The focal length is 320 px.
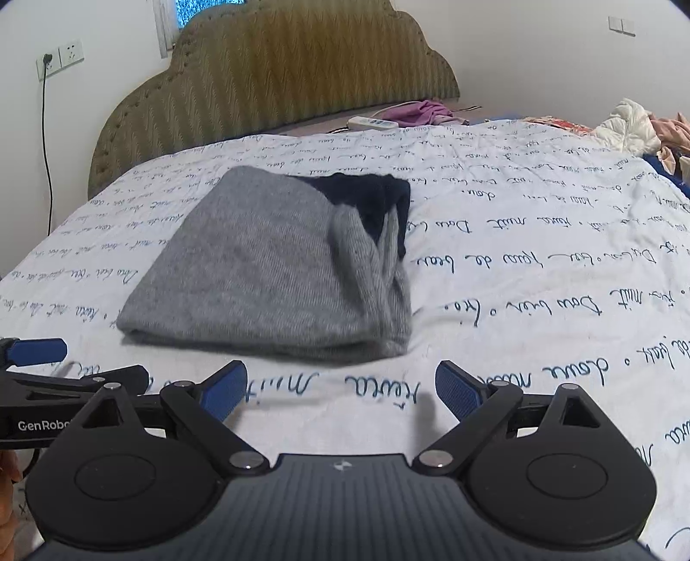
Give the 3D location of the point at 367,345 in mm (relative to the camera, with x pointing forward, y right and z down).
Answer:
(182, 14, 32)

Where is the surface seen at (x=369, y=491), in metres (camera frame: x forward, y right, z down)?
(0.048, 0.005, 0.035)

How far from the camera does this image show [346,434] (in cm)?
15.1

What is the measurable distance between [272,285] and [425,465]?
0.179 m

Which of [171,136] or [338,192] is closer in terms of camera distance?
[338,192]

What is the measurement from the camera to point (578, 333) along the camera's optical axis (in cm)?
17.9

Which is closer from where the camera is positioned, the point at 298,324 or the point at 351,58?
the point at 298,324

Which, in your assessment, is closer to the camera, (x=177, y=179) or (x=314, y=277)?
(x=314, y=277)

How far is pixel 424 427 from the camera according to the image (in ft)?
0.493

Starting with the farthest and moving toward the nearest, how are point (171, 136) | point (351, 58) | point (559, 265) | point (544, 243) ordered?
1. point (351, 58)
2. point (171, 136)
3. point (544, 243)
4. point (559, 265)

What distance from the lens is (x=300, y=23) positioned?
3.166 ft

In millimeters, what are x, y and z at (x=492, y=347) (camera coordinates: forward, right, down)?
(186, 95, 37)

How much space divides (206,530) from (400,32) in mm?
1928

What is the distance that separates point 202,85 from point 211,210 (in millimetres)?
952

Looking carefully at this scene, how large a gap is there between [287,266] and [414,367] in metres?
0.114

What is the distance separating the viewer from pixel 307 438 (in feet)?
0.494

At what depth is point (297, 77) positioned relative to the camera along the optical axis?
1088mm

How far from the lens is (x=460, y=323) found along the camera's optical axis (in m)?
0.206

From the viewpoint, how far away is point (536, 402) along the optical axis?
8.0cm

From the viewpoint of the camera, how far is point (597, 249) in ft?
0.827

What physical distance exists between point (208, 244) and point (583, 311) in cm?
29.8

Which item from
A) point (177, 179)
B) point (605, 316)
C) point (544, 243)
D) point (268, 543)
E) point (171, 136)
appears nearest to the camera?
point (268, 543)

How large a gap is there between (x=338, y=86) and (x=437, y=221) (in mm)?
1242
